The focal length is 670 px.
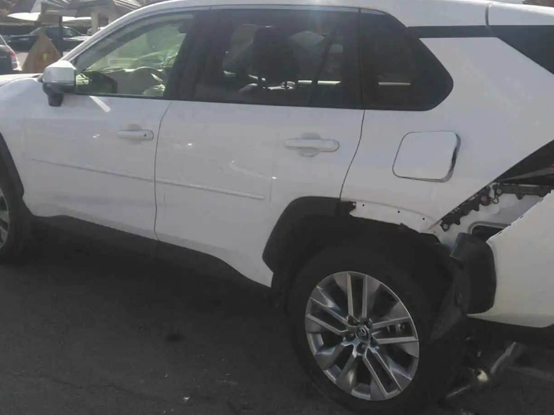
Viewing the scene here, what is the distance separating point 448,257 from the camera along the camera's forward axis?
271 cm

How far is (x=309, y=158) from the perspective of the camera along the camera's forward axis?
3.02 meters

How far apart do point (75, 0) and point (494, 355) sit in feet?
53.3

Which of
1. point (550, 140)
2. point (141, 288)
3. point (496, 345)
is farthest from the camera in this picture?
point (141, 288)

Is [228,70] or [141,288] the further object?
[141,288]

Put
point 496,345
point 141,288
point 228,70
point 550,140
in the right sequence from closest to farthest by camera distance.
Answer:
point 550,140 → point 496,345 → point 228,70 → point 141,288

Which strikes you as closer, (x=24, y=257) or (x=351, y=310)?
(x=351, y=310)

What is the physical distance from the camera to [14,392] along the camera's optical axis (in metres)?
3.35

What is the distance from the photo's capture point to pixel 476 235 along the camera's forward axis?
2.62 metres

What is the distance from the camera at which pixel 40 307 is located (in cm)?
433

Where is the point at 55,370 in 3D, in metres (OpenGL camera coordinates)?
(-1.13, -0.83, -3.56)

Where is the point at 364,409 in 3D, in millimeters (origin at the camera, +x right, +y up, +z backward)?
(399, -919, -3071)

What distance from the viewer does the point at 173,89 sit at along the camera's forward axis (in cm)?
366

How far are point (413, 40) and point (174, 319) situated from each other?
2.27 meters

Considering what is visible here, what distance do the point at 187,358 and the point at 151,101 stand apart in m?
1.42

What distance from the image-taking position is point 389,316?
115 inches

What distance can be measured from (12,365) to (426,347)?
7.07 feet

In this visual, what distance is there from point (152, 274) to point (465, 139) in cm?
278

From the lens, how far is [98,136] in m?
3.96

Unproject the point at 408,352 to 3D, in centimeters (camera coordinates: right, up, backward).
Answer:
(56, -62, -288)

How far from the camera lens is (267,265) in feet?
10.8

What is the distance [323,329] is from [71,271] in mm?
2428

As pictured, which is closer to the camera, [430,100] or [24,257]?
[430,100]
